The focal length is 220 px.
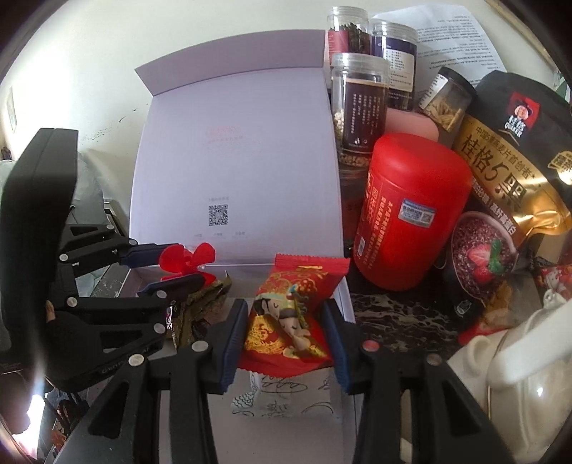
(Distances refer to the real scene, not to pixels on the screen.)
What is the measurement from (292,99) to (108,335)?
0.825ft

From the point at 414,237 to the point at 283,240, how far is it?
116mm

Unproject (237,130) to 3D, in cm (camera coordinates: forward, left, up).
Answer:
(19.5, 4.6, 11.7)

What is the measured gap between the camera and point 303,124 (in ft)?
0.63

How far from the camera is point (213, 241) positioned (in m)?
0.20

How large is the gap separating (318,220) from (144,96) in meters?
0.50

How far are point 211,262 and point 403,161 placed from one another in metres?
0.18

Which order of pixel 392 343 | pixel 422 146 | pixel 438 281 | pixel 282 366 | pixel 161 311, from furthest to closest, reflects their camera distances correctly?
1. pixel 438 281
2. pixel 392 343
3. pixel 422 146
4. pixel 161 311
5. pixel 282 366

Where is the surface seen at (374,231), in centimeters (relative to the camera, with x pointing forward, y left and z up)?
(19.6, -8.6, 1.5)

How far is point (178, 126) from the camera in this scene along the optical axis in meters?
0.20

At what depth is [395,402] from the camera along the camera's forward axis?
47mm

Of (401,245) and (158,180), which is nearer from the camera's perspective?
(401,245)

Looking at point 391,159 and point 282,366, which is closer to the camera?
point 282,366

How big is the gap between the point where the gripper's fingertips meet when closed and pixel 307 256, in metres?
0.03

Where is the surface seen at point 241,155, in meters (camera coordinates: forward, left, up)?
(0.194, 0.040, 0.088)

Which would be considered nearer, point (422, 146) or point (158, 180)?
point (422, 146)

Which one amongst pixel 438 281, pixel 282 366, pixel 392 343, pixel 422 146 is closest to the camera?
pixel 282 366

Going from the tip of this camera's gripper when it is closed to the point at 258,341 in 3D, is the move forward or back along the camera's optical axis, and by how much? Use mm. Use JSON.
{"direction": "back", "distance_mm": 32}

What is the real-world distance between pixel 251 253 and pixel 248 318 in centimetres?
9.0

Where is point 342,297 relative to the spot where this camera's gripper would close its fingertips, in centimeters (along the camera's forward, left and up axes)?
(4.7, -4.8, -0.6)

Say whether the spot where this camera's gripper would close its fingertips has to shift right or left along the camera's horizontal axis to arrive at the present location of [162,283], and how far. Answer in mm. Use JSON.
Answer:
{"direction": "left", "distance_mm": 84}

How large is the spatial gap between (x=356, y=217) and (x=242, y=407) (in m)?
0.21

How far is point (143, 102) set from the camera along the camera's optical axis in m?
0.35

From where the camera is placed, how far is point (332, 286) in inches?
4.64

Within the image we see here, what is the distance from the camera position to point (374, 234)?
0.20 m

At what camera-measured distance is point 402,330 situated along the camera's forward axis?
196 millimetres

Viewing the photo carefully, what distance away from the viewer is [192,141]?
19.8cm
